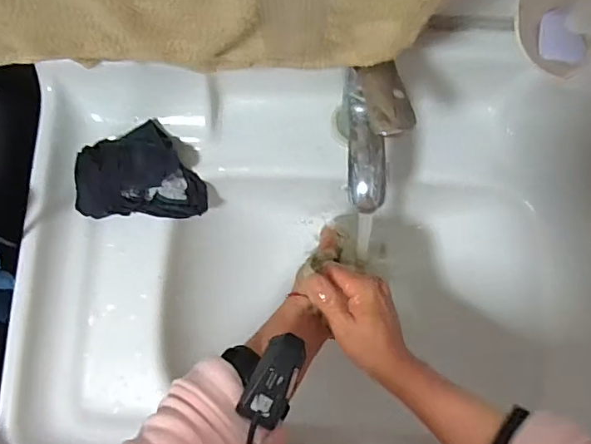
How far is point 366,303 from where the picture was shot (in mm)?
441

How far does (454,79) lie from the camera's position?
56.3cm

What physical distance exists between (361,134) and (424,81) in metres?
0.17

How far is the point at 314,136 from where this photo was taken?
59.2 centimetres

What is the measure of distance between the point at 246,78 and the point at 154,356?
33.5cm

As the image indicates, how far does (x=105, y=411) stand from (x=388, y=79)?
0.46 meters

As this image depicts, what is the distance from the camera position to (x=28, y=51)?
1.220 feet

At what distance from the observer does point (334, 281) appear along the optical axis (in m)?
0.45

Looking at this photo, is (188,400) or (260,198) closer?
(188,400)

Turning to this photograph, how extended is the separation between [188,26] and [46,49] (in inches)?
4.81

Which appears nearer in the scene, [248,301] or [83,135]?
[83,135]

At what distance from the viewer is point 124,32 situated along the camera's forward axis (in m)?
0.34

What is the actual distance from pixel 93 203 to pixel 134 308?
5.07 inches

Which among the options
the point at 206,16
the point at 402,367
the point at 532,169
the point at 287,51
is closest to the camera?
the point at 206,16

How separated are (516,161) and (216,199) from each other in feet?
1.17

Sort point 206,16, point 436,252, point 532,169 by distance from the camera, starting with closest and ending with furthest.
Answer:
point 206,16, point 532,169, point 436,252

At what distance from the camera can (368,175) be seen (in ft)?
1.49

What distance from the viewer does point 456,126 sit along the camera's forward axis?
22.86 inches

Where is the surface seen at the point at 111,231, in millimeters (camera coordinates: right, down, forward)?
(-214, 11, 562)

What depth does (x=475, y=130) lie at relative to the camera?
0.57 metres

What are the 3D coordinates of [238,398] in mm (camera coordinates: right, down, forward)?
(-45, 137, 375)

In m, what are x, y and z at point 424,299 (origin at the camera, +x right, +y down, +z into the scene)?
(0.166, 0.101, 0.635)

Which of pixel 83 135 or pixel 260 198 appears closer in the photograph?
pixel 83 135
